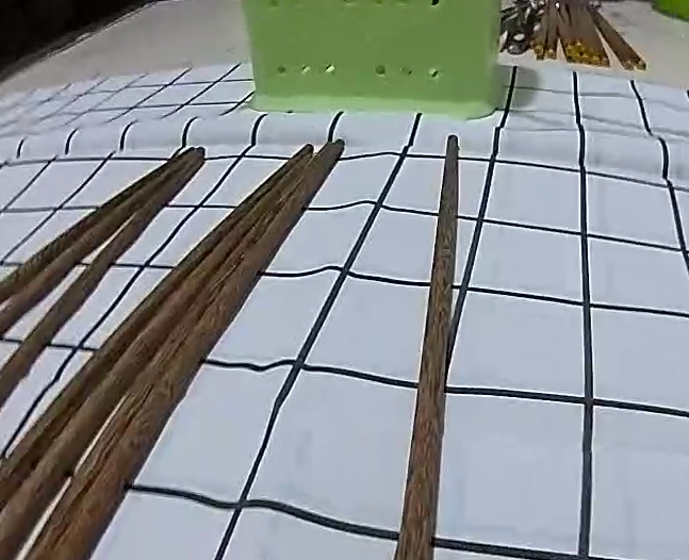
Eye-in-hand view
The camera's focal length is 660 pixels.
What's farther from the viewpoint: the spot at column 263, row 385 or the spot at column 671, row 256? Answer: the spot at column 671, row 256
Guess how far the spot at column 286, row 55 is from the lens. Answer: 35.5 centimeters
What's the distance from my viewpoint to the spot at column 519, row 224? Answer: 24.0 centimeters
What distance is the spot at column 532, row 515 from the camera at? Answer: 13.5 centimeters
